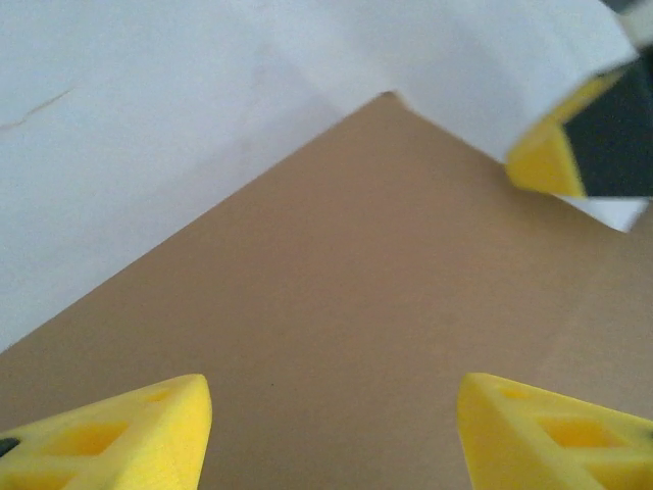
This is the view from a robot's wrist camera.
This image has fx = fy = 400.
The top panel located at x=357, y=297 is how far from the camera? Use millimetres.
180 millimetres
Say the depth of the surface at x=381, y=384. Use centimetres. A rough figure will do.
16 centimetres
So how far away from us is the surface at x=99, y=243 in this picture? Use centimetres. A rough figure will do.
22 centimetres
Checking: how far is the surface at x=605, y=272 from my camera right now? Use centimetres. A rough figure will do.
19 centimetres
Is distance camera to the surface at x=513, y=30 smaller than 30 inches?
Yes
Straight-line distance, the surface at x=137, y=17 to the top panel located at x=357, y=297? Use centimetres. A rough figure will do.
24 centimetres
